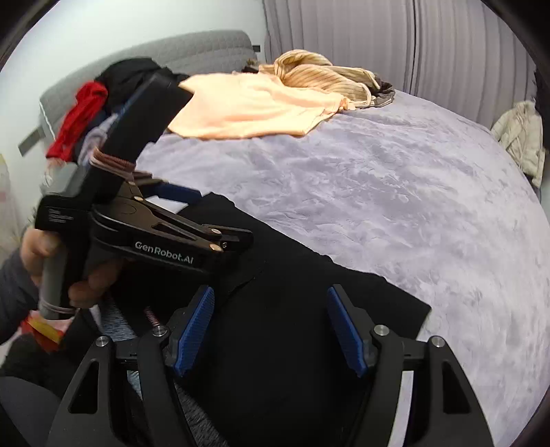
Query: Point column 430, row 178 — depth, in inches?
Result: Approximately 13.0 in.
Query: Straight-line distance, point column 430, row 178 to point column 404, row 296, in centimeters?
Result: Approximately 34.5 cm.
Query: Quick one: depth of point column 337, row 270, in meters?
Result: Approximately 0.160 m.
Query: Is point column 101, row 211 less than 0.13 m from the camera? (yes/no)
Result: Yes.
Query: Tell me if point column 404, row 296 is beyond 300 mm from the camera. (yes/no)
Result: No.
